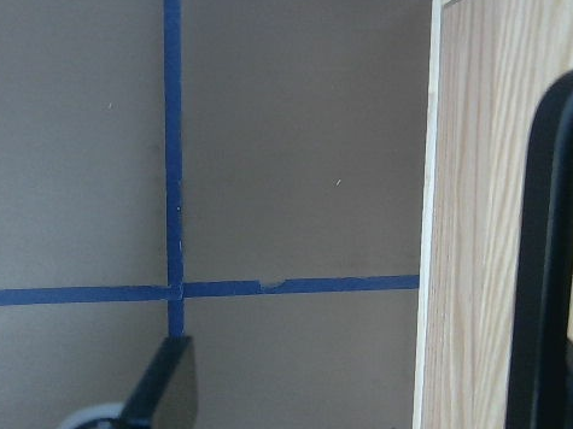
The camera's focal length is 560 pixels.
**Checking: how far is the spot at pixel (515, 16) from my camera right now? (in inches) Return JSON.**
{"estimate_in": 10.0}

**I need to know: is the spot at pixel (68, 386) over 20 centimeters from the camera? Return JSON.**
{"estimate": true}

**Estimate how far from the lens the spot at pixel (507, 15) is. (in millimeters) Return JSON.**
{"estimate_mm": 259}

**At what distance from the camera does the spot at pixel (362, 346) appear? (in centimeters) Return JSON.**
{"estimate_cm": 39.0}

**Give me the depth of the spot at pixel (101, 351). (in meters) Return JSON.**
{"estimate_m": 0.368}

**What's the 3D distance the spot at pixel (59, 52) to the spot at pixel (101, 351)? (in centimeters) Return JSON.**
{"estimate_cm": 18.6}

